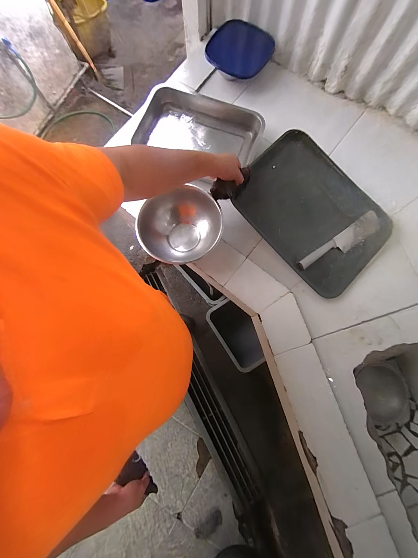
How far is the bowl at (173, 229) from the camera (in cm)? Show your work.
Edge pixels: (135, 224), (222, 224)
Real size ~ 24.9 cm
Size in the image = 222 - 135 = 87 px
Focal length ~ 210 px
Distance = focal length * real size / size in the image = 210 * 24.9 / 87 = 60.1 cm
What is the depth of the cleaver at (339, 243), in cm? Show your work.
Edge pixels: (300, 270), (376, 214)
Real size ~ 28.2 cm
Size in the image = sqrt((376 - 300)**2 + (270 - 214)**2) = 94 px
Distance = focal length * real size / size in the image = 210 * 28.2 / 94 = 63.0 cm
